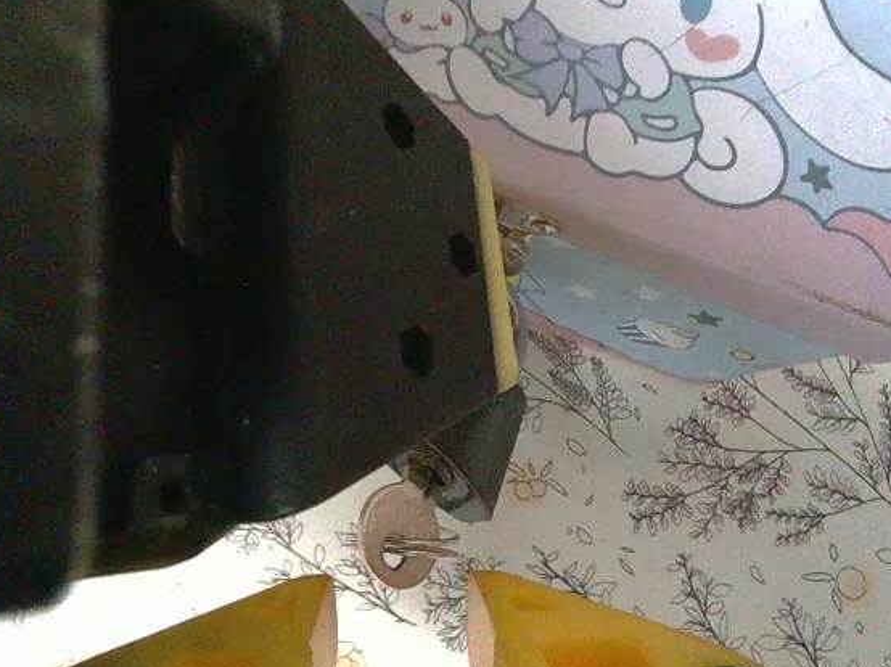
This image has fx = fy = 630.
Operator: How far is it, along the gripper's heading, from the fingertips to the pale blue tin seen at (713, 190)? Tell me briefly.
Robot: Roughly 38 mm.
Operator: Would a move to the left bring the gripper in line with the padlock seen at (475, 450)?
Robot: No.
Operator: To grab the pale blue tin seen at (713, 190), do I steer left or right? Answer in a sentence.
Robot: The answer is right.
